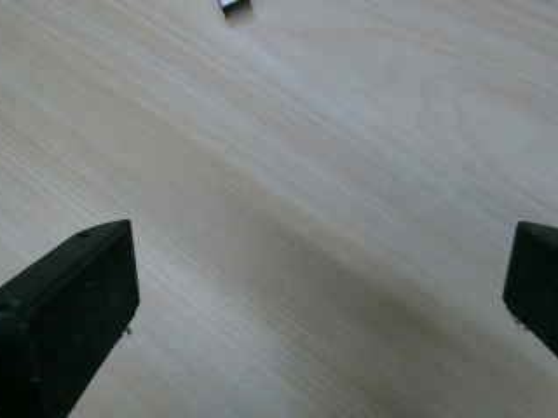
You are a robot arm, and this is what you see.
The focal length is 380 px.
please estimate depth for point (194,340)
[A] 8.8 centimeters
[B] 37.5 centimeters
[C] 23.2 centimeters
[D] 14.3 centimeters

D

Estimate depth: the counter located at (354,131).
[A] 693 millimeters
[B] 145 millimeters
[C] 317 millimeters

B

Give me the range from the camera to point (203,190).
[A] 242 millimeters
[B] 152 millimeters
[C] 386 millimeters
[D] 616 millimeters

B

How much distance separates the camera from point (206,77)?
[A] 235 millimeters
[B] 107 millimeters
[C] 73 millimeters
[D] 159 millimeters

D

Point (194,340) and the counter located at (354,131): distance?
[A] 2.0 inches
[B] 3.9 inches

B

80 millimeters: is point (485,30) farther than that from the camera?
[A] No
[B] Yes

B

